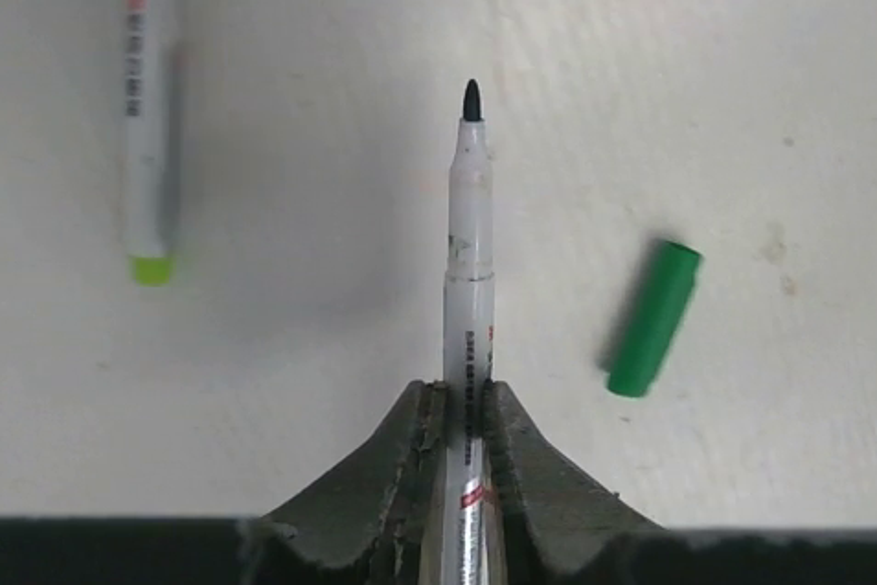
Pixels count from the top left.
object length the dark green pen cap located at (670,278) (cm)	4.3
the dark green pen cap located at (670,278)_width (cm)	1.2
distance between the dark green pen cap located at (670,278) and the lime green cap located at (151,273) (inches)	5.0
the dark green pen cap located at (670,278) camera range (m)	0.185
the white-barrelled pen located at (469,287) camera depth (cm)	13.8
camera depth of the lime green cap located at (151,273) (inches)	6.7
